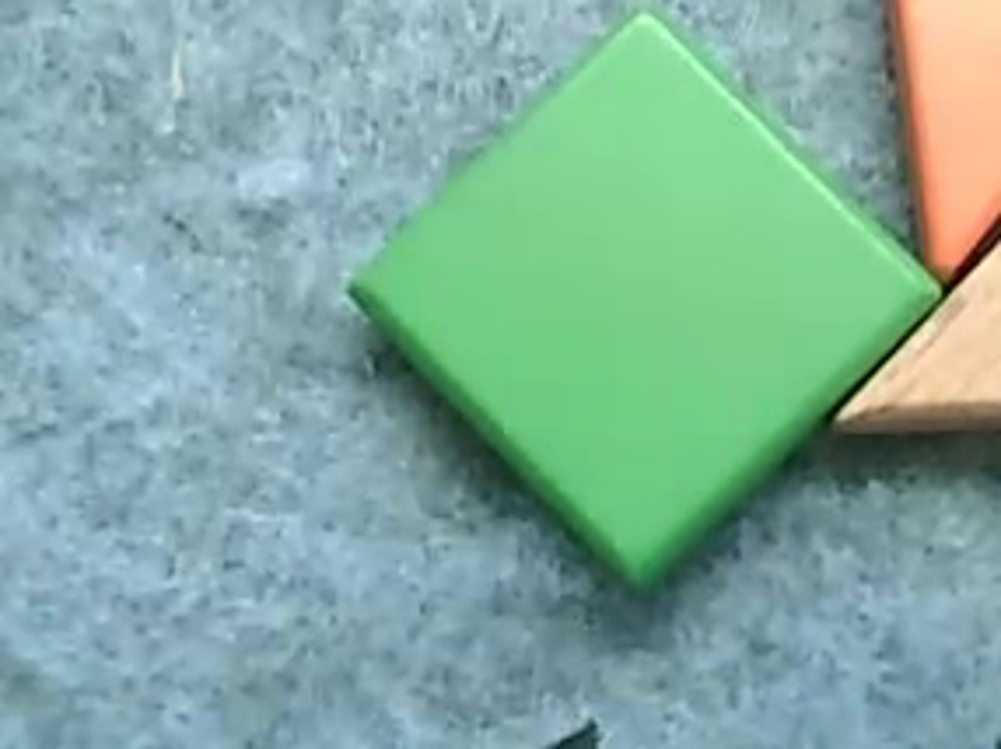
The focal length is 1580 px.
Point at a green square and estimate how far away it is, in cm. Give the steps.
Pixel: (638, 292)
Endpoints: (495, 147), (792, 444)
Apparent size = √((792 − 495)² + (444 − 147)²) = 420 px
Actual size ≈ 3.4 cm
Distance = focal length × actual size ÷ apparent size = 1580 × 3.4 ÷ 420 = 12.8 cm
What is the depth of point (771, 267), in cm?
12.8
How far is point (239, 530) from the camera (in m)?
0.14
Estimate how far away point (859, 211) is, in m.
0.13
